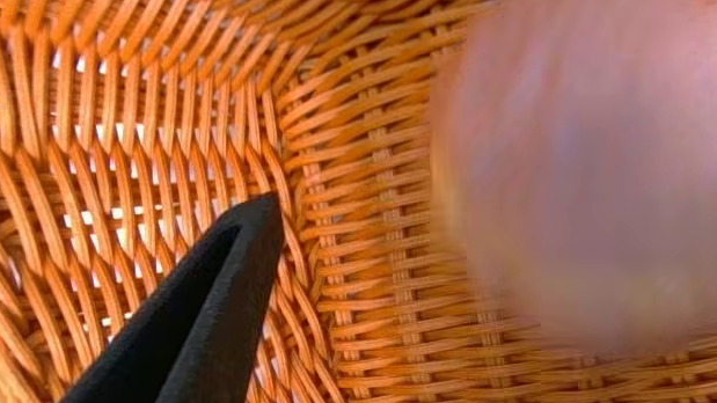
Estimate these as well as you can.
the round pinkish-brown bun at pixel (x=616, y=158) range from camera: 7 inches
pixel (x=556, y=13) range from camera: 7 inches
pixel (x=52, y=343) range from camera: 7 inches
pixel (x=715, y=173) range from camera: 6 inches
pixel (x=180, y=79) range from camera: 8 inches
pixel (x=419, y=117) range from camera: 8 inches
